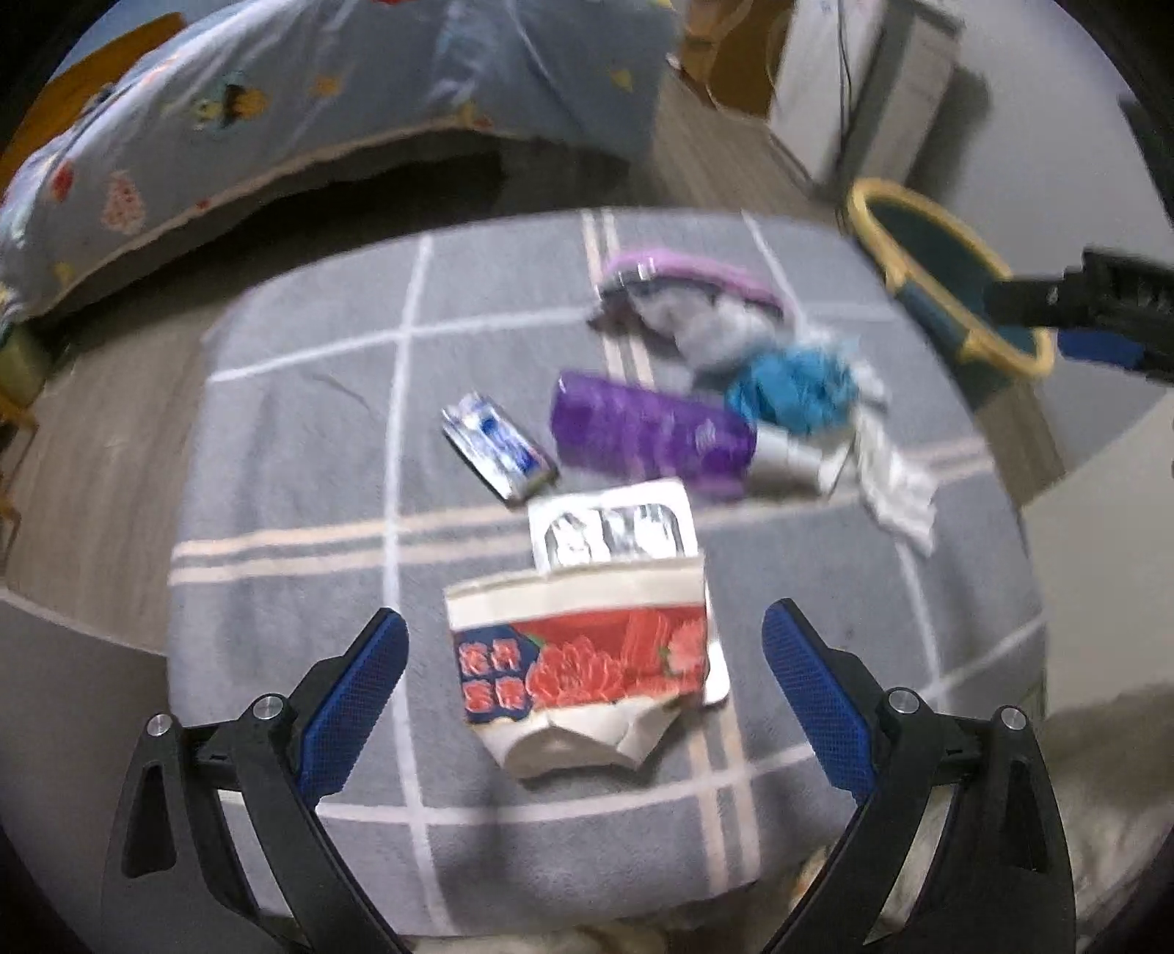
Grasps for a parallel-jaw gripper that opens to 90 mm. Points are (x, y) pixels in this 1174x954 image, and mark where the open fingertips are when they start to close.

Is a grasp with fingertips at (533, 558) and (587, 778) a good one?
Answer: Yes

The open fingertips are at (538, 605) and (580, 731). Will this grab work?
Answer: No

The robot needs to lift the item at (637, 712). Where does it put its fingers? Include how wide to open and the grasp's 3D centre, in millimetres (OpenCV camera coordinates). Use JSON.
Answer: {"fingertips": [[562, 553], [585, 784]], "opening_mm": 90, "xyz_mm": [-5, 67, 156]}

